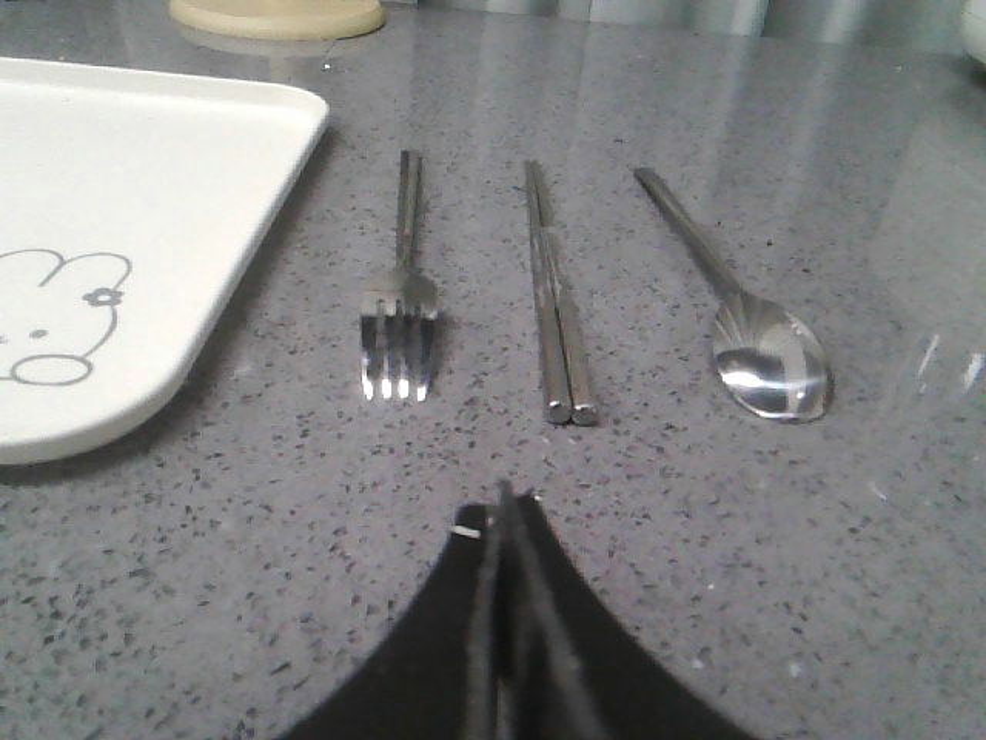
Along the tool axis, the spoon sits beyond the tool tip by 12.3 centimeters.
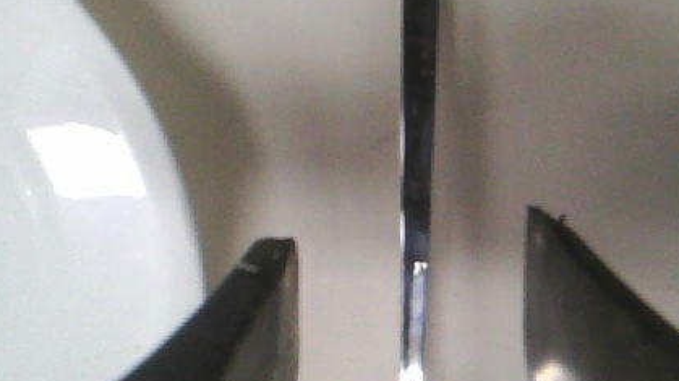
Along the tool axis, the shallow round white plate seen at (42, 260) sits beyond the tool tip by 5.4 centimeters.
